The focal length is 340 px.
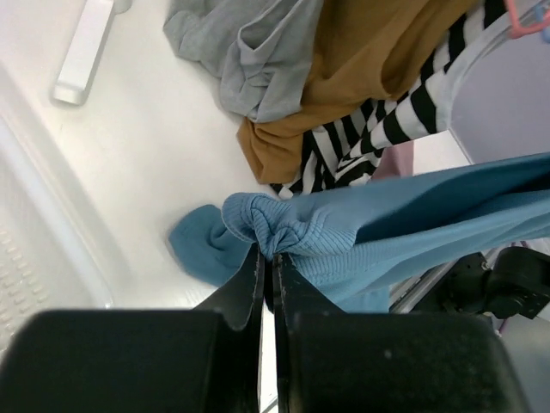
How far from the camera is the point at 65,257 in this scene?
0.894 feet

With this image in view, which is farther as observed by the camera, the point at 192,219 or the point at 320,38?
the point at 320,38

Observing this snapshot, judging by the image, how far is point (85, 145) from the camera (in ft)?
1.268

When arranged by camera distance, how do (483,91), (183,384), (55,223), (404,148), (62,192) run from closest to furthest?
(183,384) < (55,223) < (62,192) < (404,148) < (483,91)

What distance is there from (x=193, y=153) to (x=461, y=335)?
0.434 m

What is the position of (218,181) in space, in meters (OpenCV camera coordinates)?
(-0.076, -0.036, 0.442)

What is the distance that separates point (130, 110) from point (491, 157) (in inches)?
28.08

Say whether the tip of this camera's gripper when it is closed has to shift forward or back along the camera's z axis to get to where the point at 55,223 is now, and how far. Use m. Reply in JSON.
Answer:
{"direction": "forward", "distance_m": 0.114}

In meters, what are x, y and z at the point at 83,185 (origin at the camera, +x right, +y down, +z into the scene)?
(-0.217, -0.027, 0.374)

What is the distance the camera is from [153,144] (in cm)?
42.0

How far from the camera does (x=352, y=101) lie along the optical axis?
16.41 inches

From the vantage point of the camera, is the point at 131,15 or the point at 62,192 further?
the point at 131,15

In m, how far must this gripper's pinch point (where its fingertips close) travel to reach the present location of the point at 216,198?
0.297

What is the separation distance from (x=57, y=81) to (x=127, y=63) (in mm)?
94

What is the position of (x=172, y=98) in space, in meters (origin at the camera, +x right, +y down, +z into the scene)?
(-0.140, -0.149, 0.448)

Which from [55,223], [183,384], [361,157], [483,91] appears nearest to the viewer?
[183,384]

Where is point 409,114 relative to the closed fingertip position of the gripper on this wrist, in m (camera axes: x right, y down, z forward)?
(0.136, -0.116, 0.187)

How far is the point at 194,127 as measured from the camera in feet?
1.477

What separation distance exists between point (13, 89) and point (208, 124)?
22.1 centimetres

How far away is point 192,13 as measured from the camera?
0.472 meters

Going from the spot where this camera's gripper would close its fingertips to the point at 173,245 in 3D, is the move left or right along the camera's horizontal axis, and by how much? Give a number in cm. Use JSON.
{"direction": "left", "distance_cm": 11.8}

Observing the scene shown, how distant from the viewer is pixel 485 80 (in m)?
0.659

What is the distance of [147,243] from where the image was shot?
1.263 ft

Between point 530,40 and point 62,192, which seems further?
point 530,40

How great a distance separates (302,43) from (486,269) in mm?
489

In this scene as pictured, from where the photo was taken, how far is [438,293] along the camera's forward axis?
0.537 metres

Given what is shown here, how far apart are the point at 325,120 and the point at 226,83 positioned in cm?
14.3
